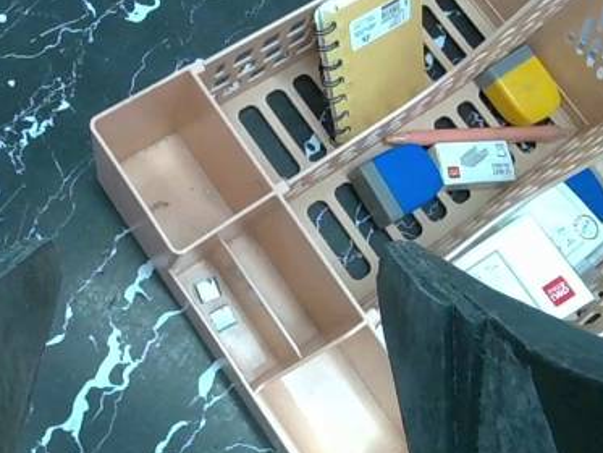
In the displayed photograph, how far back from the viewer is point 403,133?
17.20 inches

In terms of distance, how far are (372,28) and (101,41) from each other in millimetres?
182

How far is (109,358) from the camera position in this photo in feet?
1.223

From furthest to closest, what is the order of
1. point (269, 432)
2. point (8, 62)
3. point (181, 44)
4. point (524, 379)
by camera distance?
point (181, 44), point (8, 62), point (269, 432), point (524, 379)

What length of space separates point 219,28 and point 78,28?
3.84 inches

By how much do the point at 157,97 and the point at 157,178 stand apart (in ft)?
0.247

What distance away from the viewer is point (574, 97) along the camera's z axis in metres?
0.474

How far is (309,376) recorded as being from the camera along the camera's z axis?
378mm

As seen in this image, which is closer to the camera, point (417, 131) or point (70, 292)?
point (70, 292)

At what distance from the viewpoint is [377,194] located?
0.413 m

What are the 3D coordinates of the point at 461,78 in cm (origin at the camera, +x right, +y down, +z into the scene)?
(10.1, -9.4, 40.8)

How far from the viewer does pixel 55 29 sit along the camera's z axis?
410mm

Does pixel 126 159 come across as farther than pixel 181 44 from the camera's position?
No

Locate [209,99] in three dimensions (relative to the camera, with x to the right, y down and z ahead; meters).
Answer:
(-0.049, -0.068, 0.333)

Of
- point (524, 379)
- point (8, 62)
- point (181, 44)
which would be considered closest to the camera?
point (524, 379)

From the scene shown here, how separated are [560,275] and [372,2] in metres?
0.187

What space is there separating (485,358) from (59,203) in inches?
13.48

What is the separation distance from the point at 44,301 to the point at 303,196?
28.9 cm

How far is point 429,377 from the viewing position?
0.390 ft

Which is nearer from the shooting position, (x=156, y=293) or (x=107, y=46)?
(x=156, y=293)

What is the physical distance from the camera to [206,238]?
31.4 cm

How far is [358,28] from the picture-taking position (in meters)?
0.381

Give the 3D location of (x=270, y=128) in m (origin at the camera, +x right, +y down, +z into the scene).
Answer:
(-0.021, -0.067, 0.431)
